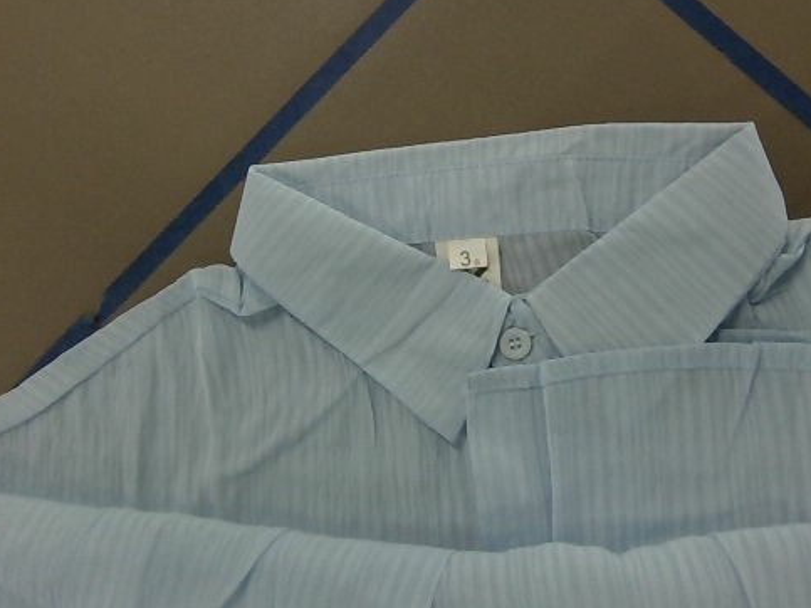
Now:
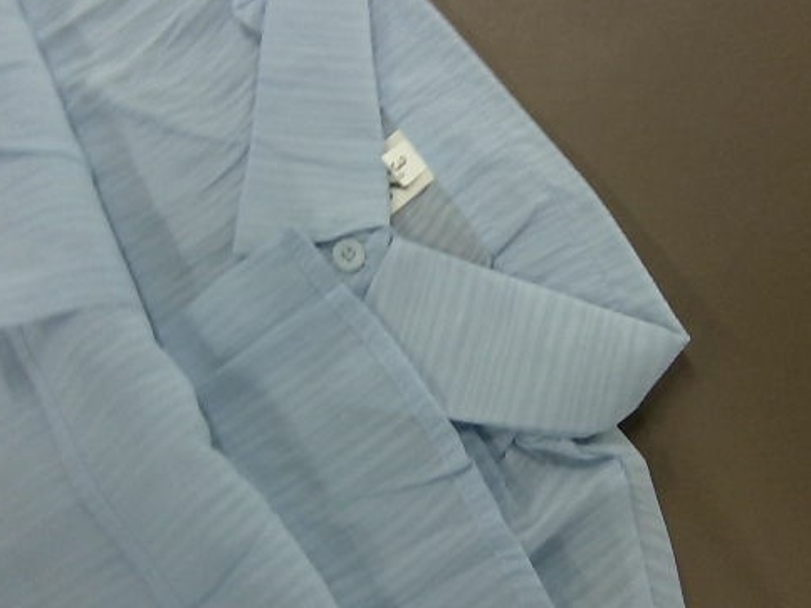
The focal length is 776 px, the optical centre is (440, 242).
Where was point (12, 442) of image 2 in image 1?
out of view
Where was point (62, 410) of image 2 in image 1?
out of view
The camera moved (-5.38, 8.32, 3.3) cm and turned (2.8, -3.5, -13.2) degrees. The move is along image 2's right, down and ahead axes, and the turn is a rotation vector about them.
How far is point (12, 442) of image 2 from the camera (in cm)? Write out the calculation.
Match in image 1: out of view, so can't triangulate
Depth by eye ≈ 29.3 cm
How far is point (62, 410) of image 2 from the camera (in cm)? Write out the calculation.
Match in image 1: out of view, so can't triangulate
Depth by eye ≈ 29.0 cm
